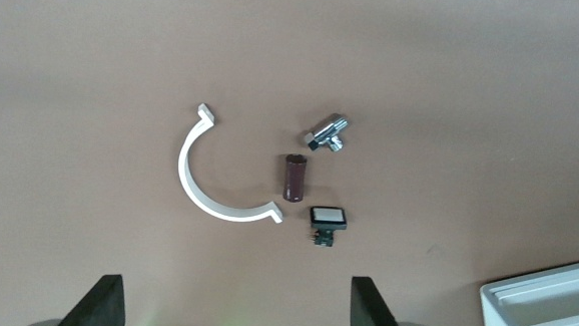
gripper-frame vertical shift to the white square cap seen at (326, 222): down by 71 mm
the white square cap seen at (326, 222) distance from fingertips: 400 mm
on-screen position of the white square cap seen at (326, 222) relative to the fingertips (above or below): above
